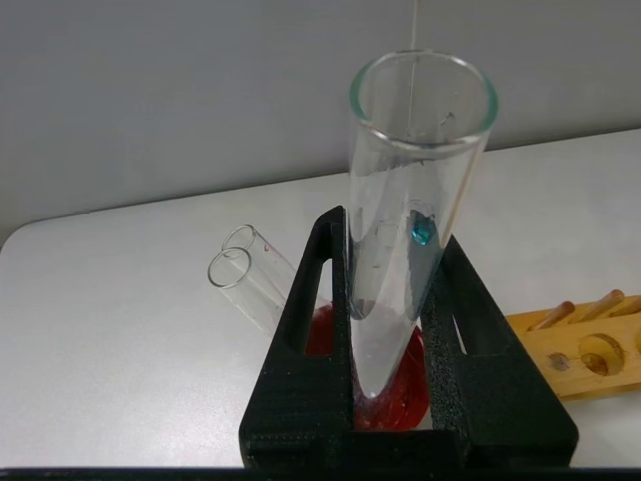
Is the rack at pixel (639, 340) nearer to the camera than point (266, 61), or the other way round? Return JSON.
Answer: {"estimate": "rack at pixel (639, 340)"}
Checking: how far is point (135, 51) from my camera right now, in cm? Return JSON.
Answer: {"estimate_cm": 27.8}
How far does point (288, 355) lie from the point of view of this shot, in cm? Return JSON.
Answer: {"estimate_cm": 8.2}
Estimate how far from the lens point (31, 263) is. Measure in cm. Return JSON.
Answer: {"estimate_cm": 39.5}
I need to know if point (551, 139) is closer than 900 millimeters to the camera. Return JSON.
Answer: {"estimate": true}
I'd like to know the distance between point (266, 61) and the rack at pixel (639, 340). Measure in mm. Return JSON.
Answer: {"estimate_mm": 286}
